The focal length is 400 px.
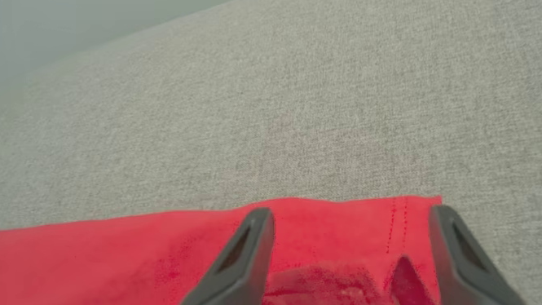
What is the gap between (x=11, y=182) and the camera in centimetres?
31.3

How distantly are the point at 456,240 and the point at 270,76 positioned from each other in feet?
0.622

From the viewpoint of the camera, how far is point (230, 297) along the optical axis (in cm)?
8.0

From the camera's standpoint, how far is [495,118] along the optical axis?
0.531 ft

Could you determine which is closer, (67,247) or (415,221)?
(415,221)

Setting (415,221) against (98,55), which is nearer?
(415,221)

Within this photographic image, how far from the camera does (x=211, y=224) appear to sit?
16.6 centimetres

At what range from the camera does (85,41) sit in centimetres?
84.4

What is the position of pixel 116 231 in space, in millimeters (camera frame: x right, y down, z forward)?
(-70, 37, 195)

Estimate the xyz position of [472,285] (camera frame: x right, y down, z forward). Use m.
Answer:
(0.039, 0.026, 0.071)

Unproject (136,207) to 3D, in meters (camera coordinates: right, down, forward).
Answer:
(-0.071, 0.030, 0.227)

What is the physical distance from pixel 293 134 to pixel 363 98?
0.041m

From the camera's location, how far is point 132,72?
1.164 ft

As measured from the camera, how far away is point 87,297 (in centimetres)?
17.7

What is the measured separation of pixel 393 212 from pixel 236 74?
0.539 ft

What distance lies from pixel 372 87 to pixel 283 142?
0.180 feet

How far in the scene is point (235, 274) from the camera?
8.5 centimetres

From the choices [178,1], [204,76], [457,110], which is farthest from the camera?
[178,1]

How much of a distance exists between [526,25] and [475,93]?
5.4 cm

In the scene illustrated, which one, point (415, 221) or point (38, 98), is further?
point (38, 98)

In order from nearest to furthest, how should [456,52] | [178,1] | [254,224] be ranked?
1. [254,224]
2. [456,52]
3. [178,1]

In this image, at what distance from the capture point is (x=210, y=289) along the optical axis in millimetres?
81
